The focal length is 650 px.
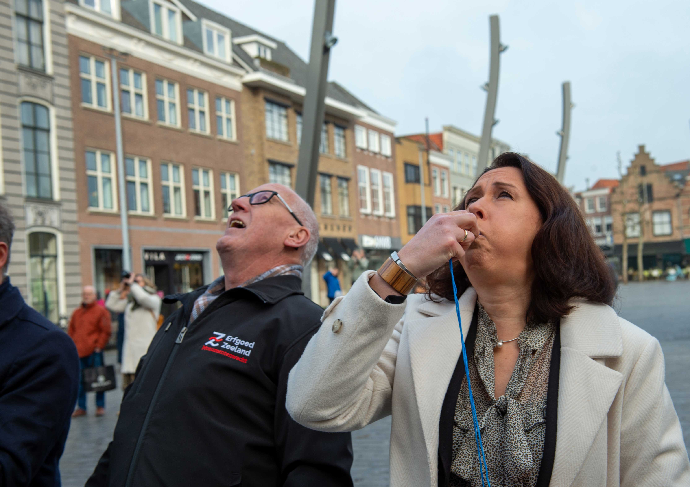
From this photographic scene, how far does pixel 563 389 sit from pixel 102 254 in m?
22.7

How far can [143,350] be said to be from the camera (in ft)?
27.1

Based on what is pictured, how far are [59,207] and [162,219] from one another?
4.69 meters

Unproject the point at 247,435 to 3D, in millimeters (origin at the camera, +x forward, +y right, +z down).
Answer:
(2172, -324, 636)

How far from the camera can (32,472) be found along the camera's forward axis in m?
2.24

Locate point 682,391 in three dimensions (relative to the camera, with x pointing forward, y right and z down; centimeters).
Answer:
(755, 389, 171)

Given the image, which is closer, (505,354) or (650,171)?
(505,354)

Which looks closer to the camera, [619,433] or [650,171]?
[619,433]

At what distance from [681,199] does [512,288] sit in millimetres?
69888

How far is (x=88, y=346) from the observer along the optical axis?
8742 millimetres

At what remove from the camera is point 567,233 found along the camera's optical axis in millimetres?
1915

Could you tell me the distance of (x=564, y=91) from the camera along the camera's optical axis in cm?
1474

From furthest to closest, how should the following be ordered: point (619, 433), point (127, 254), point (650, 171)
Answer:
1. point (650, 171)
2. point (127, 254)
3. point (619, 433)

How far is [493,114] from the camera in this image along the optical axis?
1052 cm

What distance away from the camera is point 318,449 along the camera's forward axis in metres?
2.10

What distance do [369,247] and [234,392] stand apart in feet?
125

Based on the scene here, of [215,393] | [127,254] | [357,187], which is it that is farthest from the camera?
[357,187]

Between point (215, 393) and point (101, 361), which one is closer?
point (215, 393)

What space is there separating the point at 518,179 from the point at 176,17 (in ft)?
89.8

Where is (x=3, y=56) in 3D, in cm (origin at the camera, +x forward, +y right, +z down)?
(1931, -1008, -552)

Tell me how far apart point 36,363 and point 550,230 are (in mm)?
1800

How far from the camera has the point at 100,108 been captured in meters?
22.6

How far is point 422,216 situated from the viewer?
45.1m
